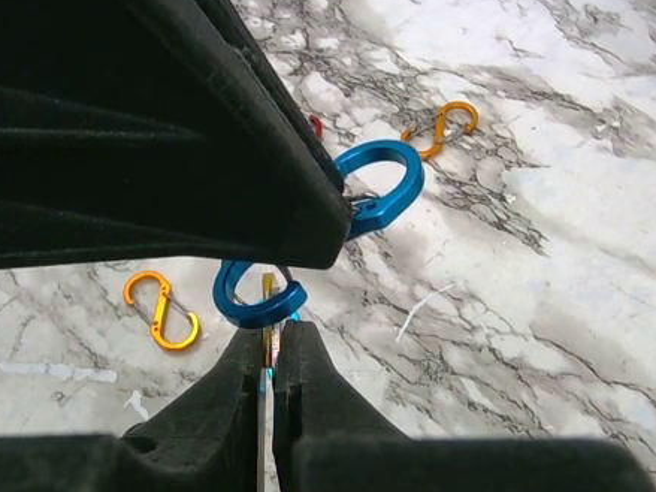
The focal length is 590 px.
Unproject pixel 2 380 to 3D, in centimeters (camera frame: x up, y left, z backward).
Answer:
(-6.5, 15.9, -27.7)

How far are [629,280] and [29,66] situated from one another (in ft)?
0.926

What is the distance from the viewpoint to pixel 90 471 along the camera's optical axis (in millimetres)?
32

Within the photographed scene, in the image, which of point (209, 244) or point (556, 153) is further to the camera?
point (556, 153)

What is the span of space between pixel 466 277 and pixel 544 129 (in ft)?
0.365

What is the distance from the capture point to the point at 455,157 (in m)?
0.335

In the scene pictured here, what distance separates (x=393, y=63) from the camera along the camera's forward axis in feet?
1.254

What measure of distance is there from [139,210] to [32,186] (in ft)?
0.056

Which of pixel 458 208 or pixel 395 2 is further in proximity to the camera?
pixel 395 2

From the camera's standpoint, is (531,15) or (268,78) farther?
(531,15)

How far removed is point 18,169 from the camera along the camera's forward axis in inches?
3.53

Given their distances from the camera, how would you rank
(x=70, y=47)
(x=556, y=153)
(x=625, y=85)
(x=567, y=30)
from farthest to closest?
(x=567, y=30) > (x=625, y=85) > (x=556, y=153) > (x=70, y=47)

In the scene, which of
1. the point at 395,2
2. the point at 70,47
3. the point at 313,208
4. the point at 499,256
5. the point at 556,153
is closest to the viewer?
the point at 70,47

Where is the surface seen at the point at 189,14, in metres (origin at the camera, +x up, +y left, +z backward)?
(0.031, 0.019, -0.079)

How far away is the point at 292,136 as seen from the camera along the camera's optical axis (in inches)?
3.79

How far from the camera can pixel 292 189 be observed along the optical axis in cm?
9.9

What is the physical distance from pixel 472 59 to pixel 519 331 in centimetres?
19.0

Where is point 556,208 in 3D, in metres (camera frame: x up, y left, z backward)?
(0.019, -0.119, -0.312)

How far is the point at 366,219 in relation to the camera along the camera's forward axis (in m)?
0.114

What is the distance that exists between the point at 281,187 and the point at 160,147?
21 mm

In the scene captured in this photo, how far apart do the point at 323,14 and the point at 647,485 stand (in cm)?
42.0

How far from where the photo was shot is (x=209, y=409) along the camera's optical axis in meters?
0.087

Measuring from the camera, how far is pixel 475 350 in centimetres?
27.1
